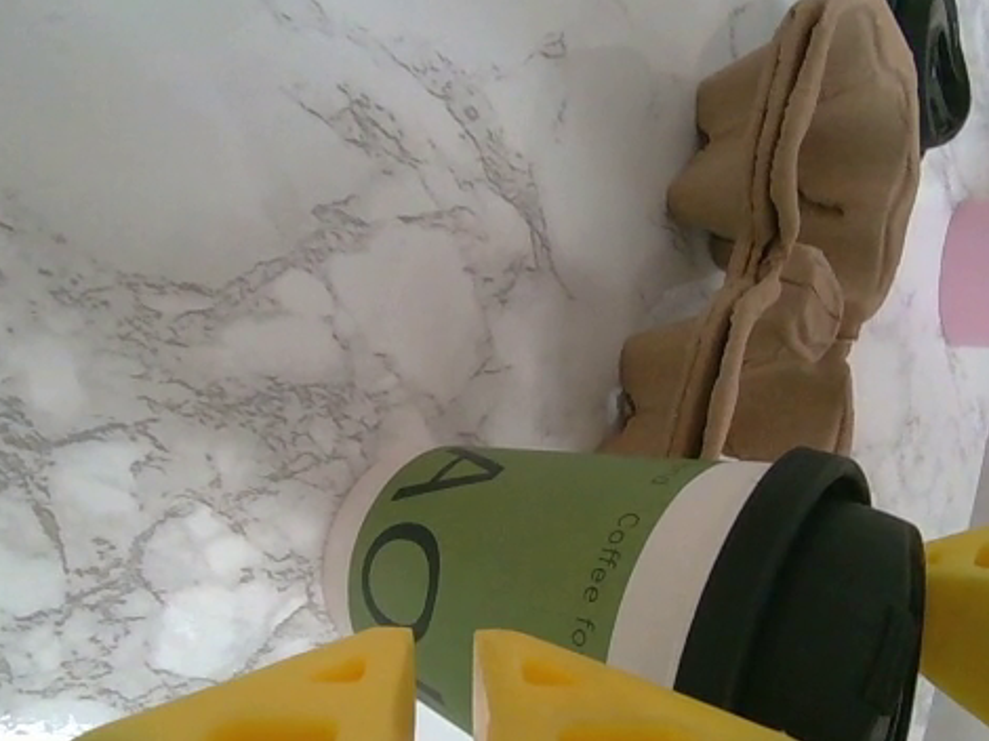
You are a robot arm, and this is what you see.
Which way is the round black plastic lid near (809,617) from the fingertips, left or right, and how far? 5.7 centimeters right
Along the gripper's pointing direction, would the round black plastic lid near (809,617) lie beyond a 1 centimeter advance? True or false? true
